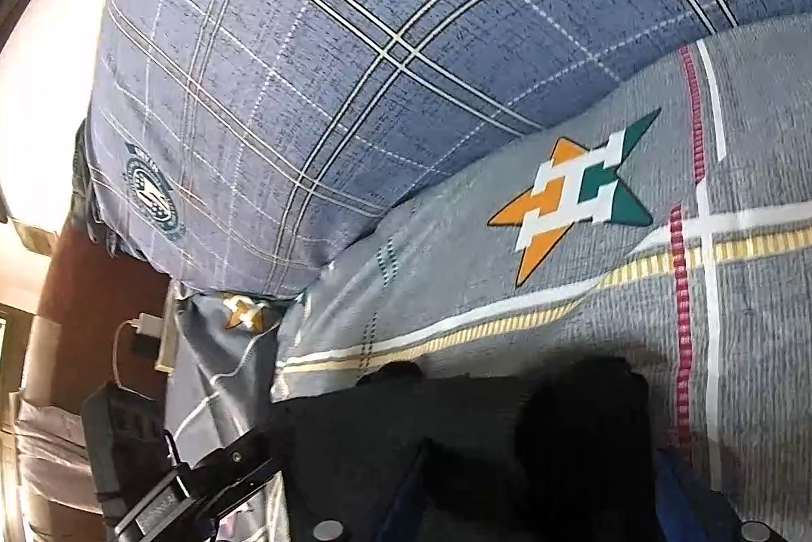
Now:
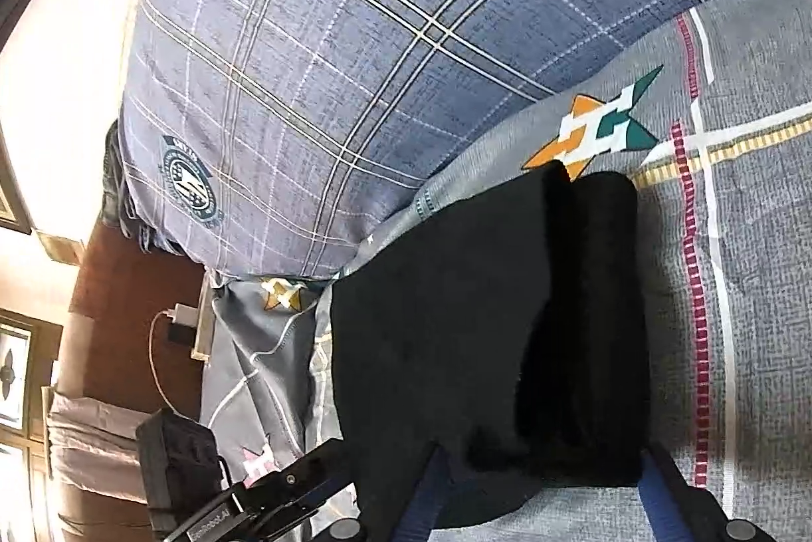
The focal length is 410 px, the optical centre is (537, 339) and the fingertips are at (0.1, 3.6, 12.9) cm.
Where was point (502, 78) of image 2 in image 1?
[474, 106]
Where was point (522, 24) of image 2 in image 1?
[499, 46]
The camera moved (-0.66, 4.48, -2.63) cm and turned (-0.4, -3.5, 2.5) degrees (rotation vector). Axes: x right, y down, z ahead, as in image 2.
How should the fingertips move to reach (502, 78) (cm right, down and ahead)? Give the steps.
In image 1: (474, 106)
Lens distortion: too large to triangulate
Estimated depth ~ 25.6 cm
Right of the camera ~ -2.6 cm
Down from the camera ~ -19.2 cm
From the fingertips = (right, down, depth) - fingertips = (-2.6, -19.2, 25.6) - (0.1, 3.6, 12.9) = (-2.7, -22.8, 12.7) cm
Between the fingers? no
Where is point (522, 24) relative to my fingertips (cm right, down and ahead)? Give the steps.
In image 1: (499, 46)
Lens distortion: too large to triangulate
Estimated depth ~ 21.3 cm
Right of the camera ~ -1.0 cm
Down from the camera ~ -20.9 cm
From the fingertips = (right, down, depth) - fingertips = (-1.0, -20.9, 21.3) - (0.1, 3.6, 12.9) = (-1.1, -24.5, 8.4) cm
Between the fingers? no
